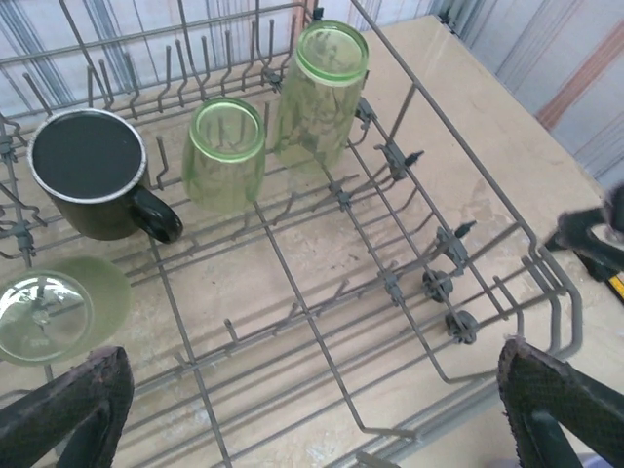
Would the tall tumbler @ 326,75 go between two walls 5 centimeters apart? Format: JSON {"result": false}
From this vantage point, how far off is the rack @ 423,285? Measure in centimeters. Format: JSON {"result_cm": 39.1}
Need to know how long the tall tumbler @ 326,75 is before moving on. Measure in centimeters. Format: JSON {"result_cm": 15.2}
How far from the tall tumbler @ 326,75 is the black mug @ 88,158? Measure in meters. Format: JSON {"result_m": 0.193}
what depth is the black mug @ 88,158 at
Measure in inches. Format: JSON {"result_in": 11.2}
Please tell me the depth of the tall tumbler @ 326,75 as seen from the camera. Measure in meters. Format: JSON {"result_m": 0.298}
